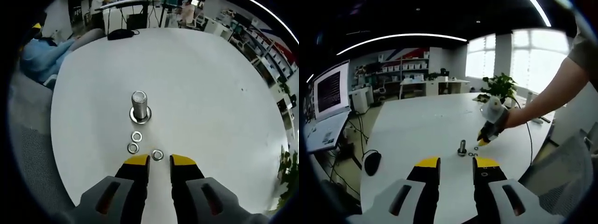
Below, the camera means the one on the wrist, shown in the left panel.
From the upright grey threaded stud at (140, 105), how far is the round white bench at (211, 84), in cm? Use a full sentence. Measured in 3D, the distance from the upright grey threaded stud at (140, 105) to the round white bench at (211, 84) is 21.2 cm.
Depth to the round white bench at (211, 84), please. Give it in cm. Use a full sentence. Measured from the camera, the round white bench at (211, 84) is 23.0 cm away.
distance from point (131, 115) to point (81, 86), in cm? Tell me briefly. Between point (131, 115) and point (81, 86), the distance is 15.9 cm.
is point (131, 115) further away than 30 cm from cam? No.
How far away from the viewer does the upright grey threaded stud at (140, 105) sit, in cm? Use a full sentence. Measured from the camera, the upright grey threaded stud at (140, 105) is 11.6 cm away.
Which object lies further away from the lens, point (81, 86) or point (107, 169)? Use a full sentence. Between point (107, 169) and point (81, 86), the one that lies farther from the camera is point (81, 86).
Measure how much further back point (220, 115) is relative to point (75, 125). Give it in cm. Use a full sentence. How much farther point (220, 115) is than point (75, 125) from the camera: 4.6 cm.
